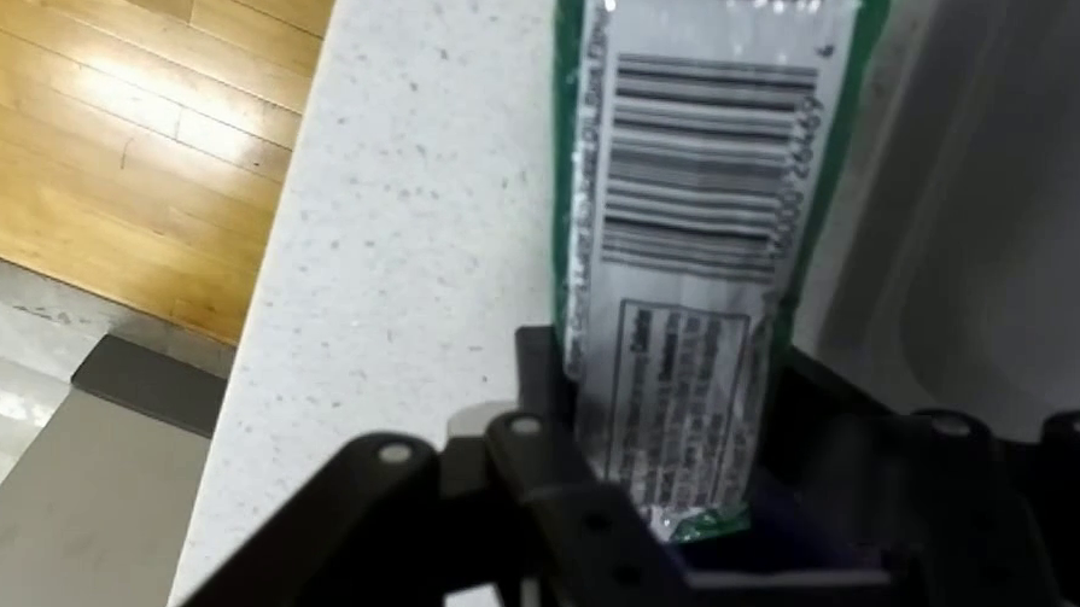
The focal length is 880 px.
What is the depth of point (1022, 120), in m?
0.167
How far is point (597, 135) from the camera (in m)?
0.124
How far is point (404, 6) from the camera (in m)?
0.174
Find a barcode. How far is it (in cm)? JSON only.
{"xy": [702, 111], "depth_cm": 12.0}
